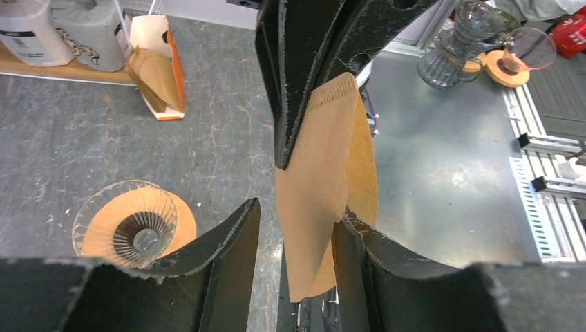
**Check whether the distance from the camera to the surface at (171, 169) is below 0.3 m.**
no

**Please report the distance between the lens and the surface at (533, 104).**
77.5 cm

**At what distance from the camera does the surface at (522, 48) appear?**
77.5 cm

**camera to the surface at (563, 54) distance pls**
228.1 cm

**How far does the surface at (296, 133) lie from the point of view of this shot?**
15.0 cm

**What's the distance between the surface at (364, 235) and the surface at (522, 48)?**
94.5 cm

